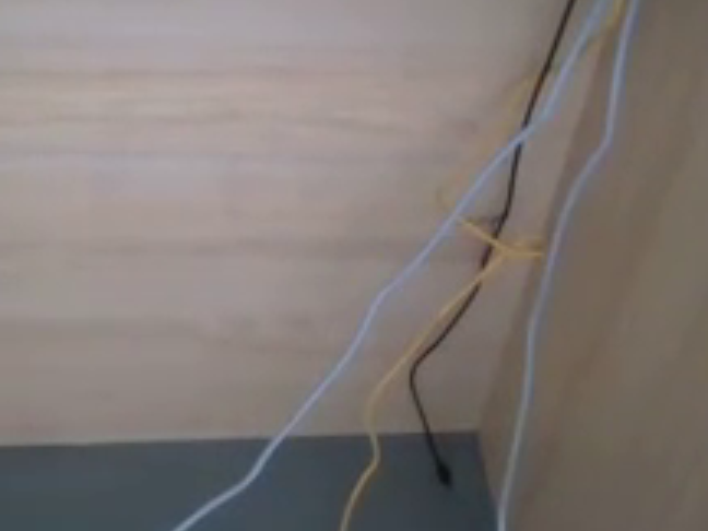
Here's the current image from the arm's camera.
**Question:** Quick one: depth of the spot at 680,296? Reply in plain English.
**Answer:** About 0.795m from the camera.

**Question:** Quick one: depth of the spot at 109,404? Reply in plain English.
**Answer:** About 1.162m from the camera.

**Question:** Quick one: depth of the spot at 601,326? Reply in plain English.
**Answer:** About 0.920m from the camera.

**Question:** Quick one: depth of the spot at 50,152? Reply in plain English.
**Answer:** About 0.917m from the camera.

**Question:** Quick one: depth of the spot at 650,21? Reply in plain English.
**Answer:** About 0.833m from the camera.

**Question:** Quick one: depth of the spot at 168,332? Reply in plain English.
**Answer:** About 1.097m from the camera.

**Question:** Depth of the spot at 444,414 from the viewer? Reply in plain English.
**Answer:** 1.226m, roughly.

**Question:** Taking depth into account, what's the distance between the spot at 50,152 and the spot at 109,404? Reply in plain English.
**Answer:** I'd say 0.347m.

